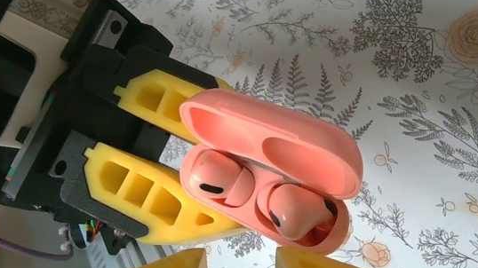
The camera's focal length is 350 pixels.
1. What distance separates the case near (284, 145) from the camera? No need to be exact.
0.10 m
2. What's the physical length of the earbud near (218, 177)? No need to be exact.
0.02 m
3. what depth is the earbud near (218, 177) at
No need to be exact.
0.11 m
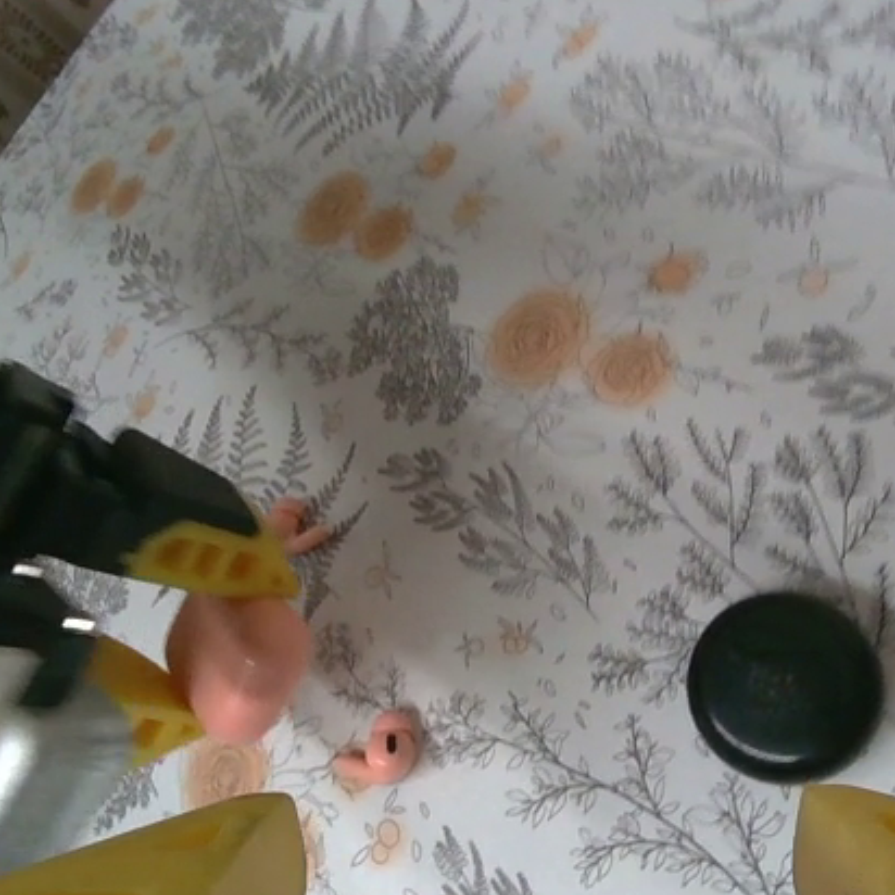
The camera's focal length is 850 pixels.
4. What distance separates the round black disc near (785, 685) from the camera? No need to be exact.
0.21 m
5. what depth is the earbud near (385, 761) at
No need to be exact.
0.26 m
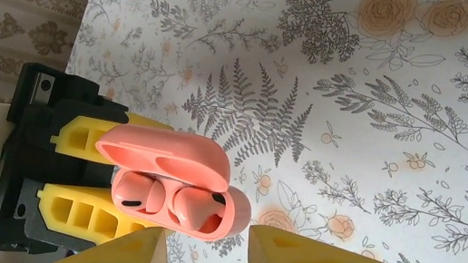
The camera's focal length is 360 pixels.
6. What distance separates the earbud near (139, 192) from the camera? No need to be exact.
0.14 m
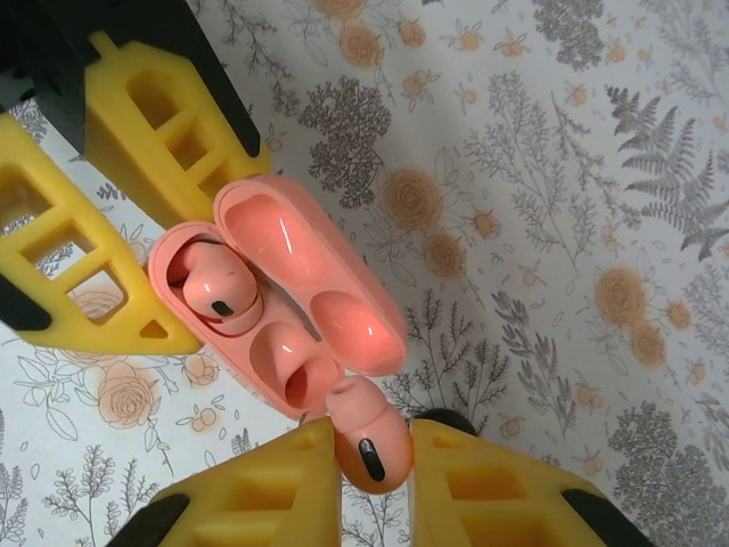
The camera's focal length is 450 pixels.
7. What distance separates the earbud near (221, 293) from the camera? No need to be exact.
0.09 m
